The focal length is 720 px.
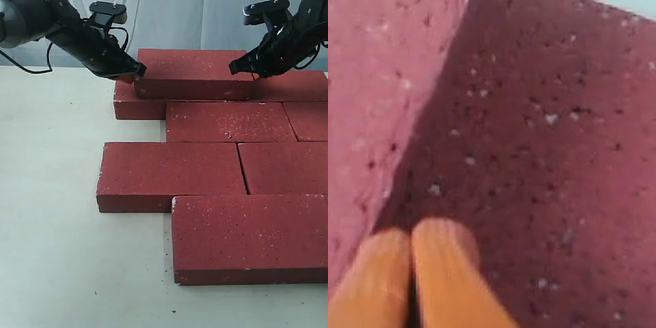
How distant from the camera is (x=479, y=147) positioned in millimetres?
173

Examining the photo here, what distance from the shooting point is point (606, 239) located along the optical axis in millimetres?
173

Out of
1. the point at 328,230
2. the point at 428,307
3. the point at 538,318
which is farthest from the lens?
the point at 538,318

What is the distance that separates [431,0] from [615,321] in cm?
8.7

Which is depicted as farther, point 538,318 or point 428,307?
point 538,318

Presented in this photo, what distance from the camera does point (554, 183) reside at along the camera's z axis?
0.174m

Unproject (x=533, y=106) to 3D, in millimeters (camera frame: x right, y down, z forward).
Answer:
(10, -14, 177)

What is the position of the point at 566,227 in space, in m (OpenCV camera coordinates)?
(0.017, 0.014, 0.172)

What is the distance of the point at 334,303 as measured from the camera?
9.0cm

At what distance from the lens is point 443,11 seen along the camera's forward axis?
12.5cm

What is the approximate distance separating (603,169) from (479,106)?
0.108 feet

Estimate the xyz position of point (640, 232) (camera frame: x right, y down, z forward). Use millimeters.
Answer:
(34, 15, 175)

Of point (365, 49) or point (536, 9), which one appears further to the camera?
point (536, 9)

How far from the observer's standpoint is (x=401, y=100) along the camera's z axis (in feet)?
0.399

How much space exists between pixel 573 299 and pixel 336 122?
0.251ft

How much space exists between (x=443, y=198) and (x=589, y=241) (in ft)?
0.115

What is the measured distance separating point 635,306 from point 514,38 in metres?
0.068

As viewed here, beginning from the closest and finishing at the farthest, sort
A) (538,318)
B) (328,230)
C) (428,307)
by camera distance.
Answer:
1. (428,307)
2. (328,230)
3. (538,318)

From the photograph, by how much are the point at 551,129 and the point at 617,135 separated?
1.6cm

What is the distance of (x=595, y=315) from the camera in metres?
0.170

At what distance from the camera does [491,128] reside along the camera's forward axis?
0.174 metres

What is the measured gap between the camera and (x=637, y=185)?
0.580 feet
